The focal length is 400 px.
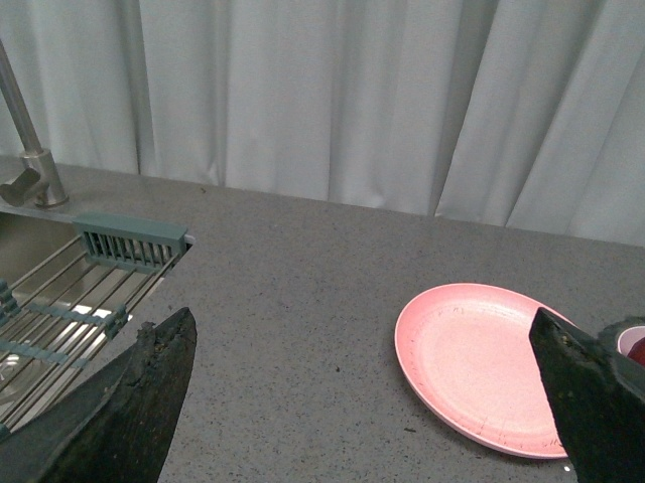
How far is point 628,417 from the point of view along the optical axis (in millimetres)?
71

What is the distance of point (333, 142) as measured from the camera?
0.712 m

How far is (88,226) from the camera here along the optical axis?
26.26 inches

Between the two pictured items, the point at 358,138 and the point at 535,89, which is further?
the point at 358,138

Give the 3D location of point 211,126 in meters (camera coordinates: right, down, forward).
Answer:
(-0.210, -0.230, 0.761)

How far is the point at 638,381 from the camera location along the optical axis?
0.072m

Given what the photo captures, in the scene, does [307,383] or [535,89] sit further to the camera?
[535,89]

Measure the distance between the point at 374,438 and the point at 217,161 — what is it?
608 millimetres

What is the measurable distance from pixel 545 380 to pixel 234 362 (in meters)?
0.387

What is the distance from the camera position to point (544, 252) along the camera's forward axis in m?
0.661

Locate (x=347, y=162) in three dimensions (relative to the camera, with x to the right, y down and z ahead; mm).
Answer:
(46, -154, 729)

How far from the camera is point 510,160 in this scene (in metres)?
0.658

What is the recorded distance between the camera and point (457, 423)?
0.361m

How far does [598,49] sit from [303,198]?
50.4cm

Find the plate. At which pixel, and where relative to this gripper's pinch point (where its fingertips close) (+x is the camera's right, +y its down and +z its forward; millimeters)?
(474, 356), offset (163, 106, 354)

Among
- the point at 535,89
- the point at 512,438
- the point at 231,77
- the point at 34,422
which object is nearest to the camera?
the point at 34,422

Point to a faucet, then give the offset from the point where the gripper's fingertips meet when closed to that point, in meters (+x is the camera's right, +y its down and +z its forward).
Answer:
(30, 162), offset (-0.496, -0.160, 0.563)

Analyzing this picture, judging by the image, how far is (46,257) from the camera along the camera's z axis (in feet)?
2.189

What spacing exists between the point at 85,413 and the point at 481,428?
0.397 m

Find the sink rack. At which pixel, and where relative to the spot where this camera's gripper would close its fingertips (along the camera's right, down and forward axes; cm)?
[60, 313], offset (-38.4, 7.6, 46.9)
